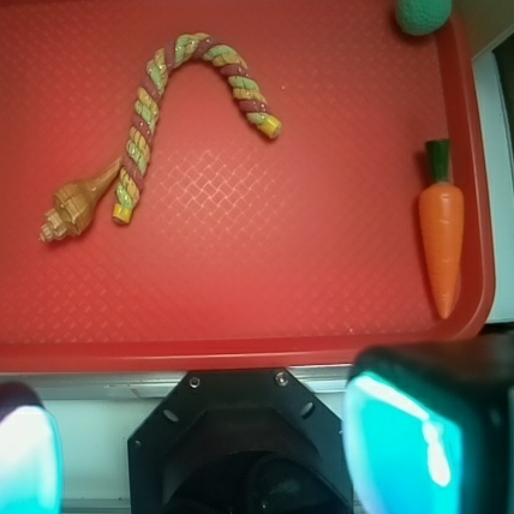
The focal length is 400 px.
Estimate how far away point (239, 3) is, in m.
0.303
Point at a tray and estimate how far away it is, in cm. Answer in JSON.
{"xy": [202, 333], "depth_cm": 28.9}
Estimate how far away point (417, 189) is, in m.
0.299
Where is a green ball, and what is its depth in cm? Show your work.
Location: (424, 5)
Edge pixels: (395, 7), (452, 7)
Apparent size = 452 − 395 = 57 px
Physical size ≈ 4.2 cm
Depth = focal length × physical size ÷ apparent size = 400 × 4.2 ÷ 57 = 29.5 cm
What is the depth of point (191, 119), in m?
0.298
